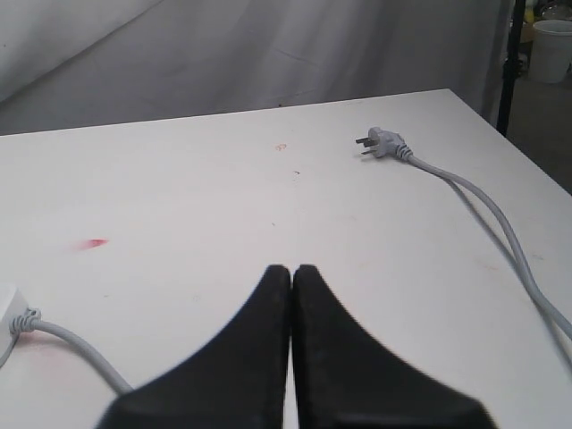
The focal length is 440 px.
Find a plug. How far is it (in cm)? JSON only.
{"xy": [384, 142], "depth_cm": 51.4}
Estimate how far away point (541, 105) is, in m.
2.322
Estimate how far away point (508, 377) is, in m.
0.287
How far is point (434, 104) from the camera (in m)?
0.644
